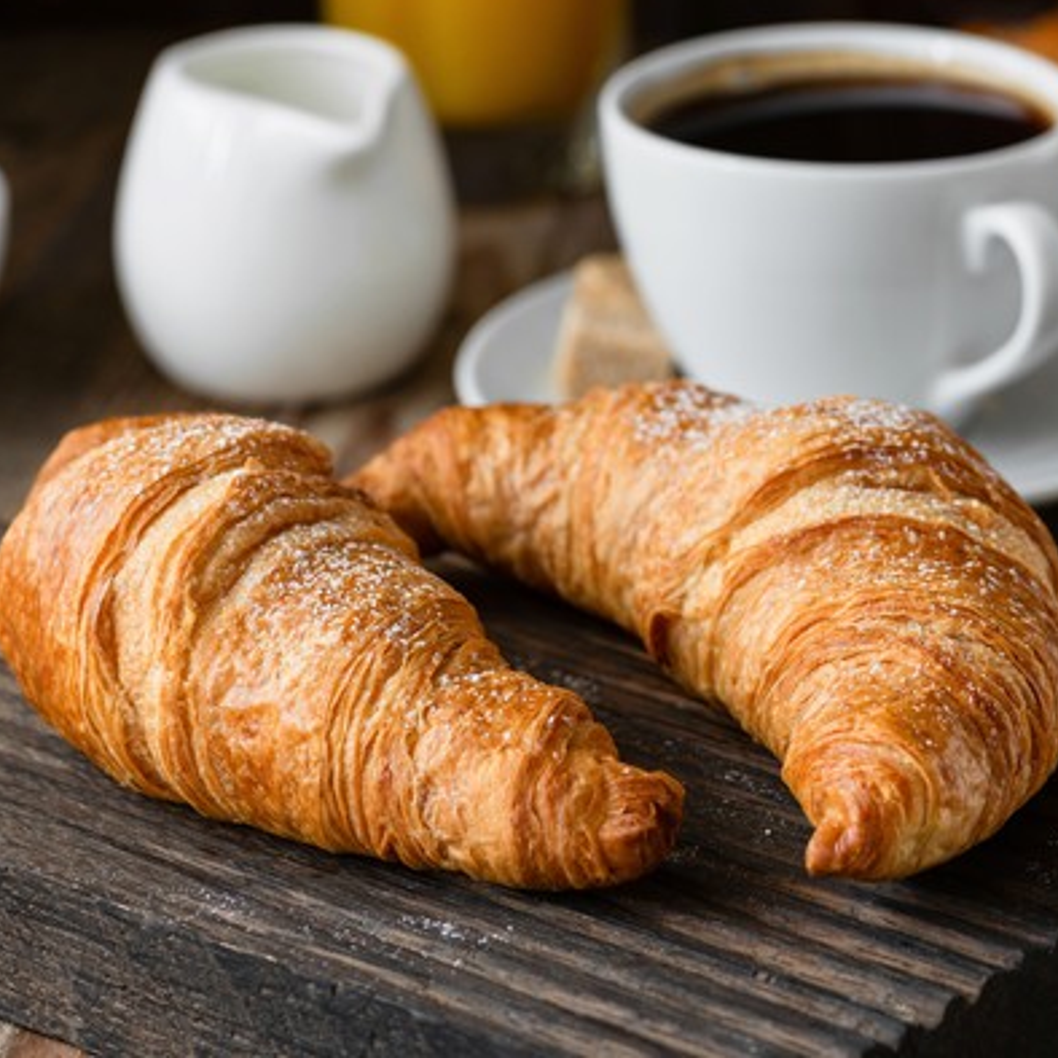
The white creamer pitcher located at [283, 216] is roughly 6.8 centimetres across.
To fit around the brown sugar cube located at [605, 331], the fingers should spread 1.9 centimetres.
